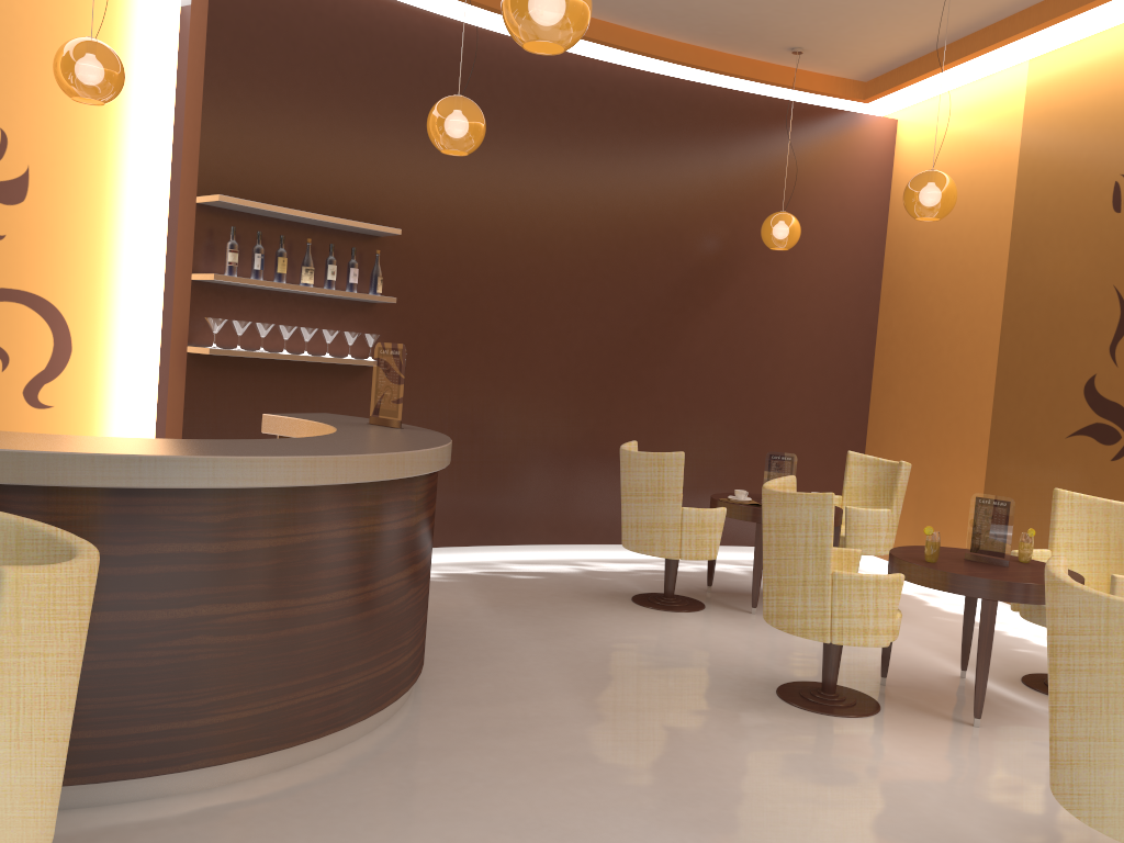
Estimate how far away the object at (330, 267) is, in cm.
618.5
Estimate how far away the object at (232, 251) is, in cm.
569.6
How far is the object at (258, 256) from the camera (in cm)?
582.6
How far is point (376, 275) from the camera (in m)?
6.367
